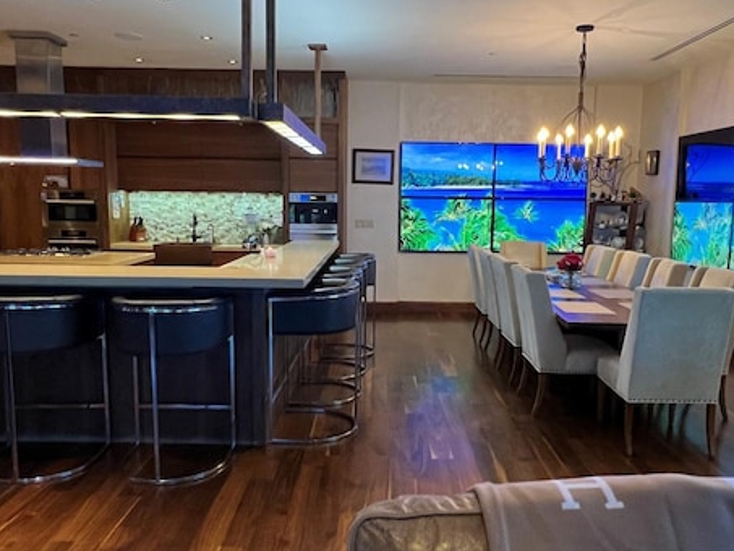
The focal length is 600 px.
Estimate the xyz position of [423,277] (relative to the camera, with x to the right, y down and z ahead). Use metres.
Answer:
(0.70, 0.03, 7.26)

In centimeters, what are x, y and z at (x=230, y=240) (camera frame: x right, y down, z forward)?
(-159, -41, 706)

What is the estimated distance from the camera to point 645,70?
19.9 feet

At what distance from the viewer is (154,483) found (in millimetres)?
2844

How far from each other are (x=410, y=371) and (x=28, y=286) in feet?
8.89

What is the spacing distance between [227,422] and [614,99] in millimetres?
5968

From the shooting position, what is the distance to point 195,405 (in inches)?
131

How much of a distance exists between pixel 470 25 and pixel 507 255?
105 inches

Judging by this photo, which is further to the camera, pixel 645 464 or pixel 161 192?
pixel 161 192

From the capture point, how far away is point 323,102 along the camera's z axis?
6715 millimetres

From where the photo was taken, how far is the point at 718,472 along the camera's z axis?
291 centimetres

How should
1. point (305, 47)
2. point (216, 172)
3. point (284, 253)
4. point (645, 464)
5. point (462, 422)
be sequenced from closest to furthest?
point (645, 464) → point (462, 422) → point (284, 253) → point (305, 47) → point (216, 172)

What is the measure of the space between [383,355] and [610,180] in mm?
3786

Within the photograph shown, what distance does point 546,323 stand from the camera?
11.6 ft

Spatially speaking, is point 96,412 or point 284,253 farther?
point 284,253

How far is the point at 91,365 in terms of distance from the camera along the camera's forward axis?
3.33 meters

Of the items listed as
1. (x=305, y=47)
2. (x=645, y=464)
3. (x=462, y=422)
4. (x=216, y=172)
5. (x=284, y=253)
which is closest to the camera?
(x=645, y=464)

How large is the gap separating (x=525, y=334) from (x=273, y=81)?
2.23 meters

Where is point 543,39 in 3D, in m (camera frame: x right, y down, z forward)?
(1.46, -1.94, 4.89)

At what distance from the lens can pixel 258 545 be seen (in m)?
2.33

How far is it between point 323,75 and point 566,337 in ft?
13.9

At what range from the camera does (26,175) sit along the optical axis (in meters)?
6.50

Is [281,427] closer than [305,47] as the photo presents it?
Yes
